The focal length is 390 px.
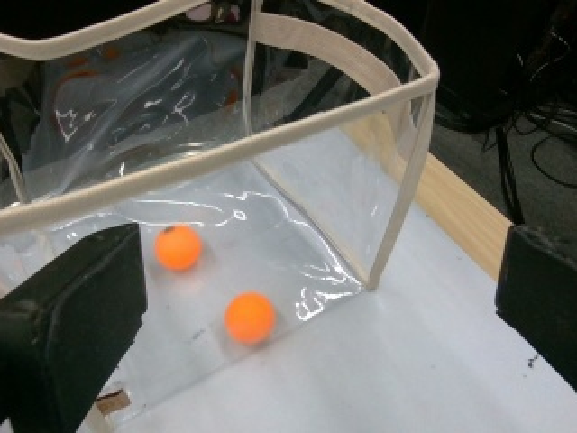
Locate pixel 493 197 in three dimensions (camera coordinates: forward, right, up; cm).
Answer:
(132.0, 69.2, 6.4)

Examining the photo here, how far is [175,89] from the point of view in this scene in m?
0.323

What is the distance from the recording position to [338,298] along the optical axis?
1.154 ft

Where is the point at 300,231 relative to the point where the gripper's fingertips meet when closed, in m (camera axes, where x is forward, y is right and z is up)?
(0.284, 0.003, -0.009)

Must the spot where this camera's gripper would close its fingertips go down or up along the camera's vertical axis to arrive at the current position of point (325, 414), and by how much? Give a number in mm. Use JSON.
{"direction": "down", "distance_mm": 141}

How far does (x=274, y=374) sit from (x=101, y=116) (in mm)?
243

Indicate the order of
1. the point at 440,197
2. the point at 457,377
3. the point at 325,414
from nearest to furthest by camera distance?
the point at 325,414, the point at 457,377, the point at 440,197

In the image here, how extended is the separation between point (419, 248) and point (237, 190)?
198 millimetres

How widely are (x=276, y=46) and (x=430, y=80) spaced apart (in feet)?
0.542

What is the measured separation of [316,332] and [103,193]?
0.775 feet

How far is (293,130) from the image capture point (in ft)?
0.557

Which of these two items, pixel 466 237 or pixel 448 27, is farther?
pixel 448 27

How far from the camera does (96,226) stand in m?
0.383

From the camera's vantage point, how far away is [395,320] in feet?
1.120

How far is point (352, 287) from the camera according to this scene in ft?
1.179

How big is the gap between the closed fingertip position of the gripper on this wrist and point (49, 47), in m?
0.203

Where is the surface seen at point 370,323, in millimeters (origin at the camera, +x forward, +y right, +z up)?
(339, 71, -93)

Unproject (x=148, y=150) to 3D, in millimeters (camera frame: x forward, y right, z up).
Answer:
(386, -138, 65)

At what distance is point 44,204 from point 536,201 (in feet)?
4.897

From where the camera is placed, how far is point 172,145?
0.399 metres

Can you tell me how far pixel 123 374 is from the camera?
30.1cm

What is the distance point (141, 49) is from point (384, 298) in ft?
0.919

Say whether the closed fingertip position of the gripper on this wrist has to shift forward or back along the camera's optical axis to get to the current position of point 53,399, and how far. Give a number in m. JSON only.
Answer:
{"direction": "back", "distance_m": 0.055}

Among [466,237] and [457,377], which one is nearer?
[457,377]

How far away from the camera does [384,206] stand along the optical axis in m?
0.303

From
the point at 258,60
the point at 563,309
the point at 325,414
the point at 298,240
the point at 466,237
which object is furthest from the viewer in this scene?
the point at 466,237

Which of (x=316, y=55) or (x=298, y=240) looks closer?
(x=316, y=55)
